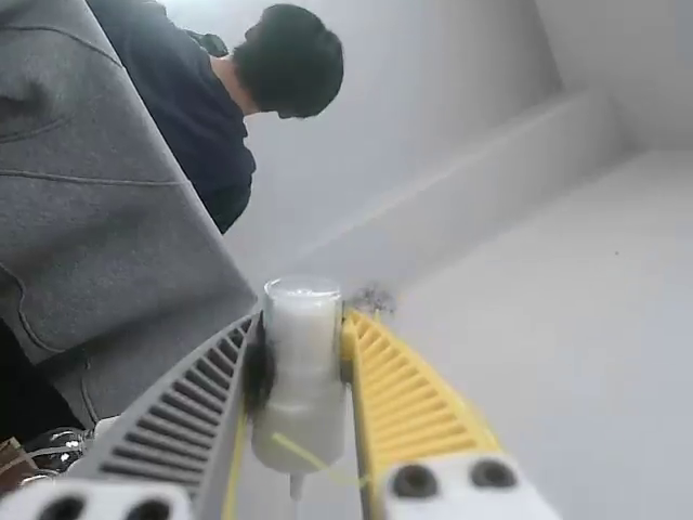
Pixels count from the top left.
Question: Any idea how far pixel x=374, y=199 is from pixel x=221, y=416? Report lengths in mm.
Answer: 1583 millimetres

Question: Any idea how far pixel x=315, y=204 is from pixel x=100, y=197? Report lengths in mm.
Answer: 1065 millimetres

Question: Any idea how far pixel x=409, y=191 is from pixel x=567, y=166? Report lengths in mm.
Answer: 513 millimetres

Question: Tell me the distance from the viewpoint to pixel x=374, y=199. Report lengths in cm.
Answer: 165.5 centimetres

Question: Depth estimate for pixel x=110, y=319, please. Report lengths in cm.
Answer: 66.2 centimetres

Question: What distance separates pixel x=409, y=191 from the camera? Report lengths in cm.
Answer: 154.4 centimetres

